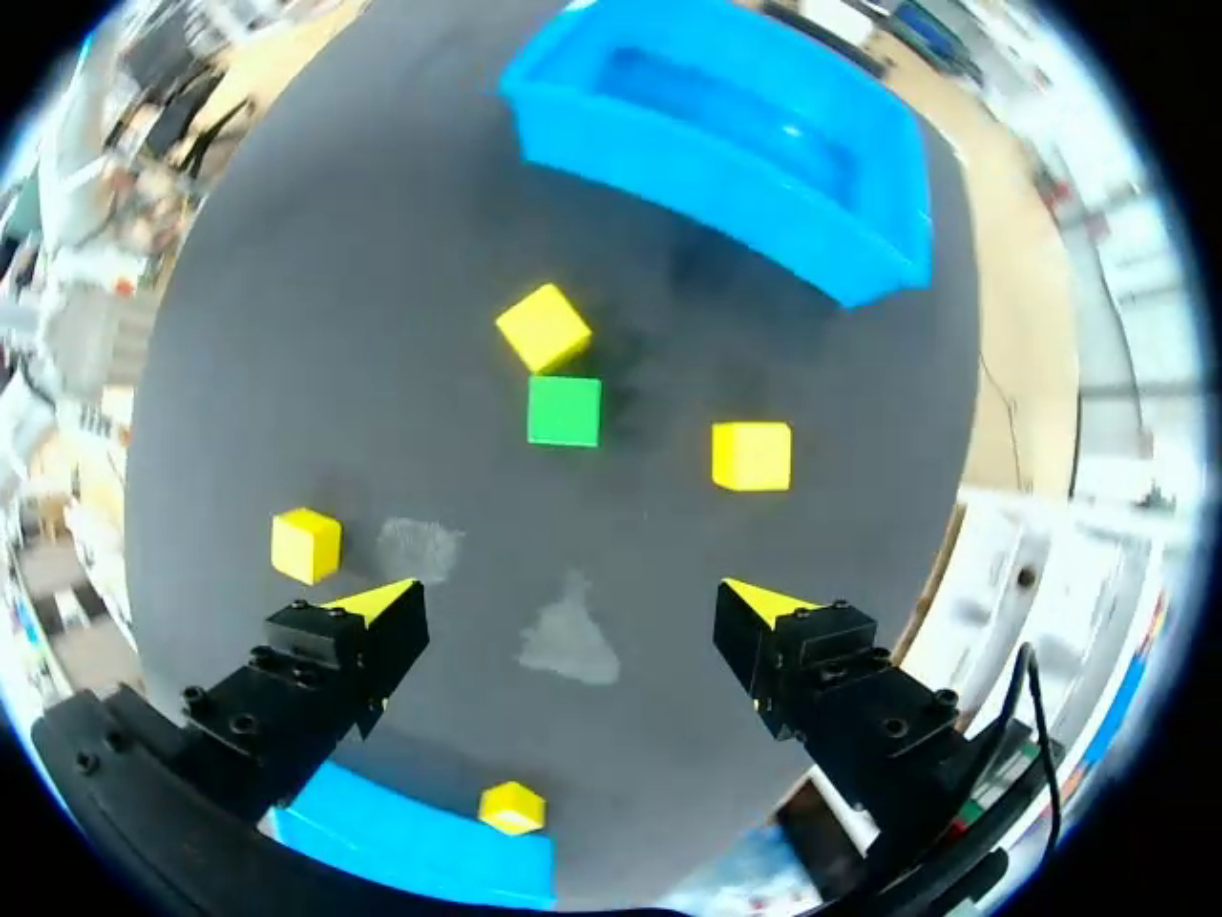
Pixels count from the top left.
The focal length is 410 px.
Operator: Which way across the photo must the stray yellow cube at (753,453) be dragged so that it reaches the green cube at (562,405)? Answer right or left.
Robot: Left.
Operator: Please say whether the green cube at (562,405) is narrow enough for gripper fingers that open to 0.071 m.
Robot: Yes.
